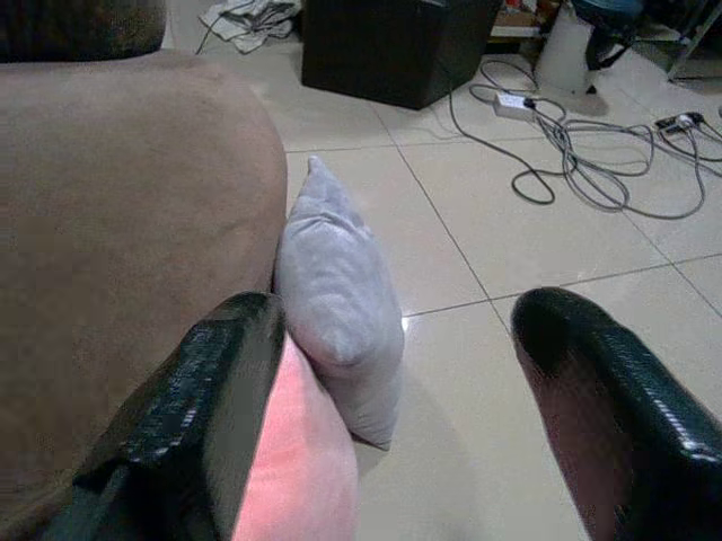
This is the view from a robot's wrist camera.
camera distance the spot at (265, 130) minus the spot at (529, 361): 0.524 m
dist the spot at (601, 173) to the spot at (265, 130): 1.094 m
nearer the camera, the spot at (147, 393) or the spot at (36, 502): The spot at (147, 393)
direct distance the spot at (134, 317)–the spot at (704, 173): 1.662 m
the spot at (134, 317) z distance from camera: 0.386 m
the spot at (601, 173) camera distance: 1.331 m
